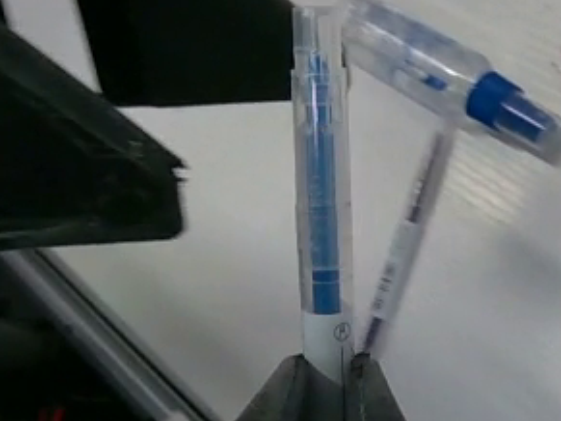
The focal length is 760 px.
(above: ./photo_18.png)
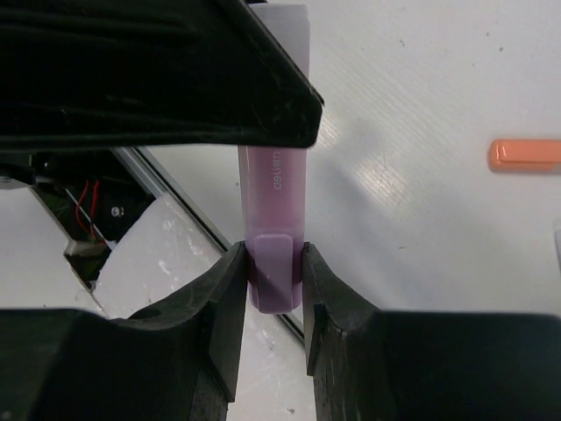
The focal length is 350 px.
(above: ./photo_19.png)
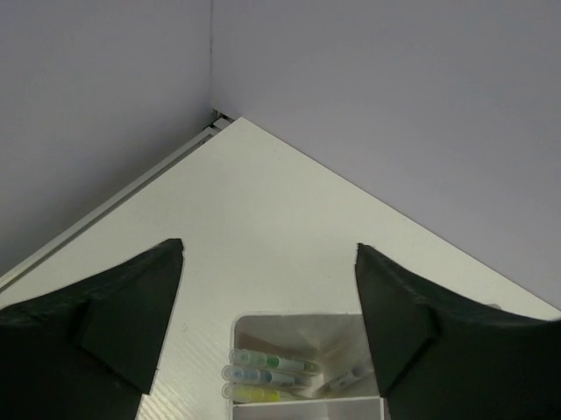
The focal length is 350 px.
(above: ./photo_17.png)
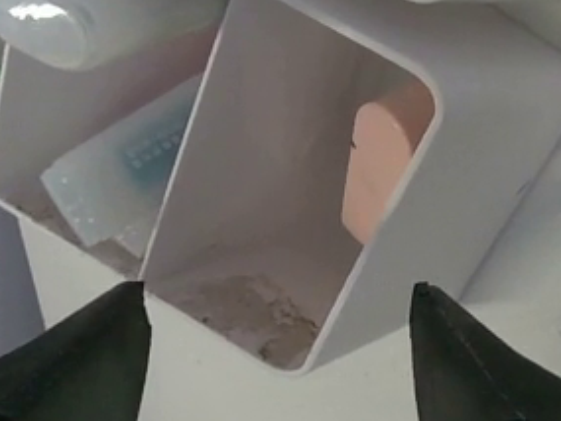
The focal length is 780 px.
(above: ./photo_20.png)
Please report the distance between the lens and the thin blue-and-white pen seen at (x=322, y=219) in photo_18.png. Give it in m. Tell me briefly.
It's roughly 0.129 m from the lens.

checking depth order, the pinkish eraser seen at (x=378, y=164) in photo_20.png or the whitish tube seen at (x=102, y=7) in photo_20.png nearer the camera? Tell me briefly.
Pretty sure it's the whitish tube.

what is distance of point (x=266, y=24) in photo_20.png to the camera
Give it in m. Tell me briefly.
0.174 m, roughly.

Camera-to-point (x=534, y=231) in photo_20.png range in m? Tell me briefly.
About 0.223 m from the camera.

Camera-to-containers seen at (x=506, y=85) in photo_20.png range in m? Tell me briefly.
Around 0.173 m.

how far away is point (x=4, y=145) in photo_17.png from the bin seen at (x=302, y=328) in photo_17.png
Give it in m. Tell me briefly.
They're about 0.304 m apart.

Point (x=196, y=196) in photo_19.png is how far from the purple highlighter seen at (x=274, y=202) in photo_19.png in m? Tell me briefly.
Around 0.239 m, point to point.

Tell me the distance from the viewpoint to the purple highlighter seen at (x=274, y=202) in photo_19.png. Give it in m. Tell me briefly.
Estimated at 0.123 m.

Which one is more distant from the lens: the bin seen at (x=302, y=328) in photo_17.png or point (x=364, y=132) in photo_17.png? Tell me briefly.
It would be point (x=364, y=132) in photo_17.png.

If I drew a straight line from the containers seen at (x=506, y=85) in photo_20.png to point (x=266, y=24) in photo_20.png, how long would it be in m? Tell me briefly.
That's roughly 0.056 m.

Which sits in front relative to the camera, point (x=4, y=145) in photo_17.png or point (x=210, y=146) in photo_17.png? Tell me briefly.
It's point (x=4, y=145) in photo_17.png.

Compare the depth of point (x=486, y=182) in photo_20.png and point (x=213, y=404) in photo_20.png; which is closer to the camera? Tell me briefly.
Looks like point (x=486, y=182) in photo_20.png.

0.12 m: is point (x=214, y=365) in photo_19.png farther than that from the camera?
no

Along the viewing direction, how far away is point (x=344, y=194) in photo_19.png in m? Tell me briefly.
Roughly 0.302 m.

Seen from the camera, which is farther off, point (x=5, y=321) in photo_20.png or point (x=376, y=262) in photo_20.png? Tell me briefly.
Point (x=5, y=321) in photo_20.png, it's more distant.

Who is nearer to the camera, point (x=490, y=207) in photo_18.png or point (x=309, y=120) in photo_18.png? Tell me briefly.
Closer: point (x=309, y=120) in photo_18.png

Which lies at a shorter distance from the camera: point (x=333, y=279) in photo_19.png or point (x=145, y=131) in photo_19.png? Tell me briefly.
Point (x=145, y=131) in photo_19.png is nearer.

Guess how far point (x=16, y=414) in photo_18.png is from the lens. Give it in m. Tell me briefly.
The camera is 0.442 m from point (x=16, y=414) in photo_18.png.

